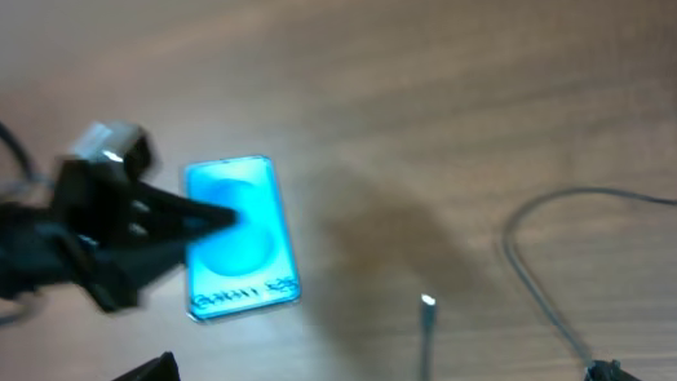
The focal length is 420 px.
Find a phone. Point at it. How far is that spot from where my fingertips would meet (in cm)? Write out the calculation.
Where the fingertips would meet: at (379, 380), depth ≈ 9.5 cm
Phone: at (243, 278), depth ≈ 28.1 cm
Forward = object depth - fingertip depth = 28.1 - 9.5 = 18.6 cm
Right of the fingertips ≈ -9.2 cm
Down from the fingertips ≈ 0.0 cm
Distance = sqrt(forward^2 + right^2 + down^2) = sqrt(18.6^2 + (-9.2)^2 + 0.0^2) = 20.8 cm
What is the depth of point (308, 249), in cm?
49.2
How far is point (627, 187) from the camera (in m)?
0.413
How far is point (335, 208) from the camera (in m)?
0.492
